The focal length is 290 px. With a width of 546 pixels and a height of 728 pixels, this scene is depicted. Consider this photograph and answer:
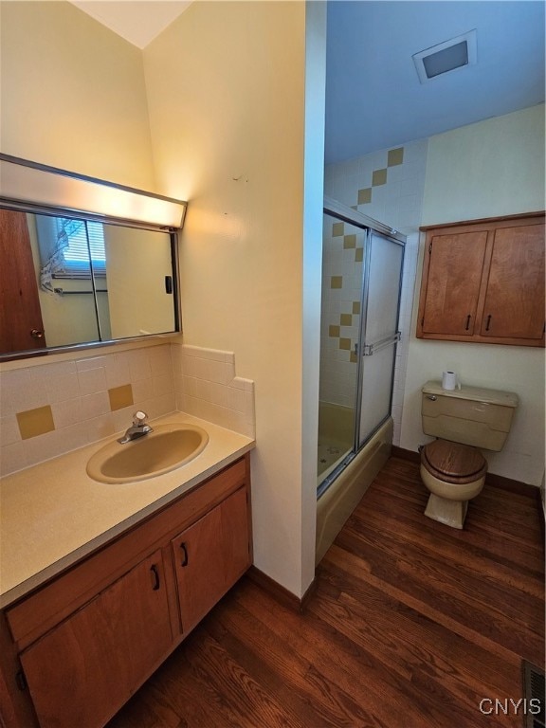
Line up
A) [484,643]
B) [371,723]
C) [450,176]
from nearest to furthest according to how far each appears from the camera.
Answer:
[371,723], [484,643], [450,176]

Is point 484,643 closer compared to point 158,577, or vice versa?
point 158,577

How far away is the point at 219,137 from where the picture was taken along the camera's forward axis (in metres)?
1.12

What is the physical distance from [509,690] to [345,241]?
233 centimetres

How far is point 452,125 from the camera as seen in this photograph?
73.3 inches

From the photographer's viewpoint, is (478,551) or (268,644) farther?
(478,551)

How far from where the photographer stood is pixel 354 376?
2023 millimetres

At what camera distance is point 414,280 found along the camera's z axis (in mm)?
2207

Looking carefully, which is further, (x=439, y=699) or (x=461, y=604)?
(x=461, y=604)

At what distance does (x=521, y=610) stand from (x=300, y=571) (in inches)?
41.1

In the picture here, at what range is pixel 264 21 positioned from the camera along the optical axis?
928mm

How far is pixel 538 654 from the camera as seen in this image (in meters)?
1.18

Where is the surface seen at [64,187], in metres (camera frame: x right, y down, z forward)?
(-0.72, -0.61, 1.01)

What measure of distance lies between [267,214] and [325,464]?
152 centimetres

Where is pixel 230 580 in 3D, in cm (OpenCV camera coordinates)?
(-19, 100, 135)

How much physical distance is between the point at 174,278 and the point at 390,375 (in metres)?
1.80

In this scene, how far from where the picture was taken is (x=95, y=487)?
101 cm

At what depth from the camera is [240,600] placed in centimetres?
141

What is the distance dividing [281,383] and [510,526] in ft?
6.01

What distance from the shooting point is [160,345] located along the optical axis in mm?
1520

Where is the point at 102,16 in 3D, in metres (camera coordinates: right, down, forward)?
(-0.64, -1.31, 1.10)

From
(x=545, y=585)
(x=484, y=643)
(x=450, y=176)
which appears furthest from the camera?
(x=450, y=176)

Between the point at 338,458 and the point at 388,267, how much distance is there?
1.36 metres
